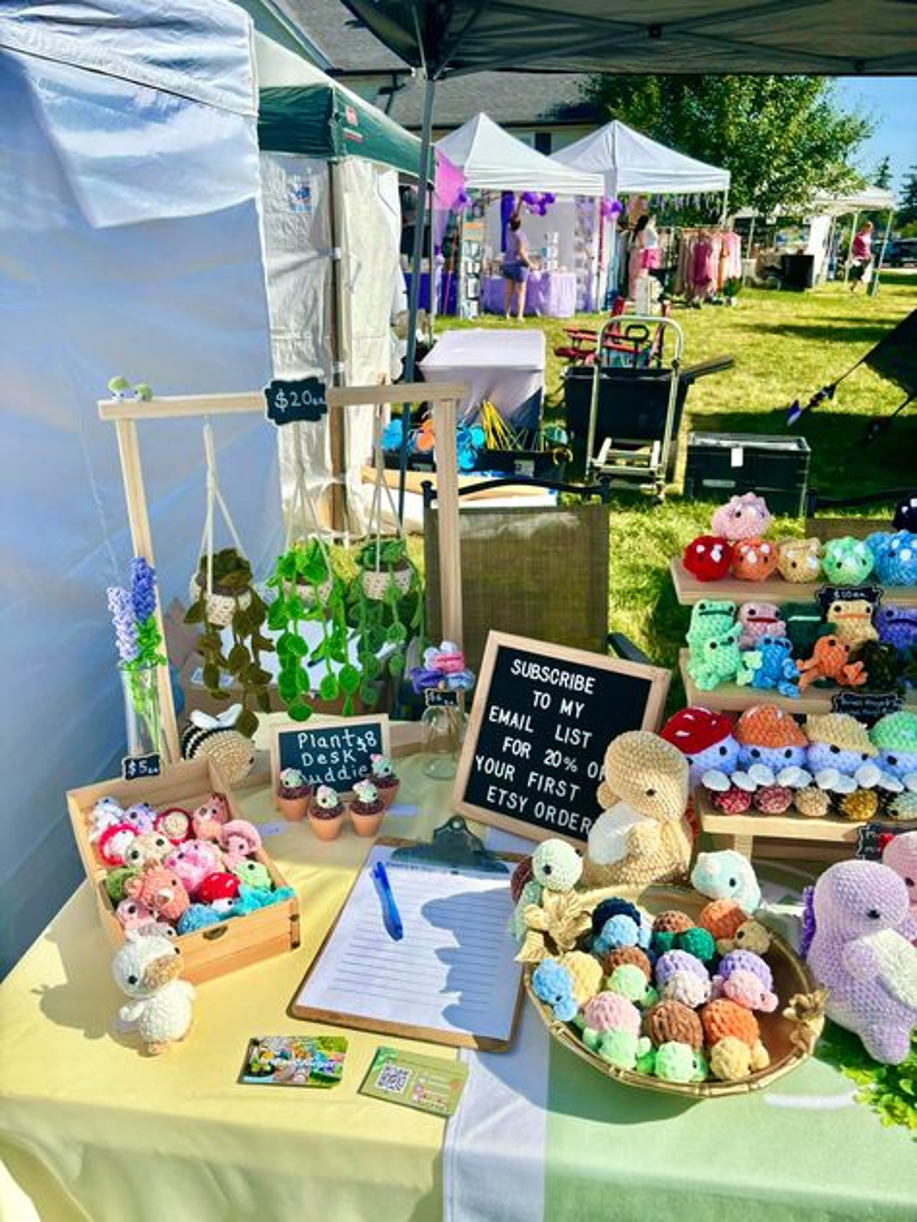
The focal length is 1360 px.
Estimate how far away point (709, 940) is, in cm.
136.5
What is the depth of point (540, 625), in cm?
213.9
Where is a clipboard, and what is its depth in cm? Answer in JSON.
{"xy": [426, 948], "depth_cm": 147.5}
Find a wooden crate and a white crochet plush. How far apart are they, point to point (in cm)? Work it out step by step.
Wooden crate: at (213, 938), depth: about 141.0 cm
White crochet plush: at (153, 990), depth: about 134.2 cm
Offset across the image: about 5.8 cm
Depth offset = 141.0 - 134.2 = 6.8 cm
Total distance = sqrt(offset across the image^2 + depth offset^2) = sqrt(5.8^2 + 6.8^2) = 8.9 cm
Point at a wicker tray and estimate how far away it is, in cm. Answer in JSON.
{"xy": [772, 1027], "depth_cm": 132.4}
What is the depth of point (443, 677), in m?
1.79
